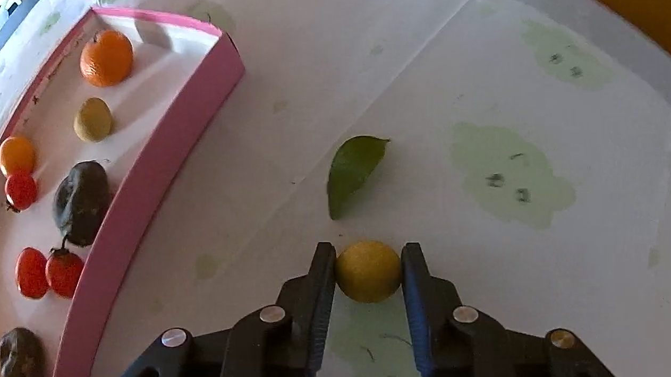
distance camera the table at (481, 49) That's 17.3 cm.
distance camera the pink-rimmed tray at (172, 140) That's 13.6 cm.
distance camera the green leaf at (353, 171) That's 13.7 cm.
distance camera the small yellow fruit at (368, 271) That's 11.2 cm.
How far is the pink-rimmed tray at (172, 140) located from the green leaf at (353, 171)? About 8.8 cm apart.
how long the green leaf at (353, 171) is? Looks like 3.5 cm.
